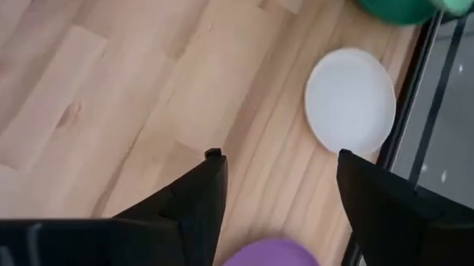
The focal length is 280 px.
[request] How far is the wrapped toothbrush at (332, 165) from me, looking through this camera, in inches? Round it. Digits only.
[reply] No wrapped toothbrush in view.
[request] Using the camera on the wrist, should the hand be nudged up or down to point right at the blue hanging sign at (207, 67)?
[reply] No blue hanging sign visible.
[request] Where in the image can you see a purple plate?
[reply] (270, 252)
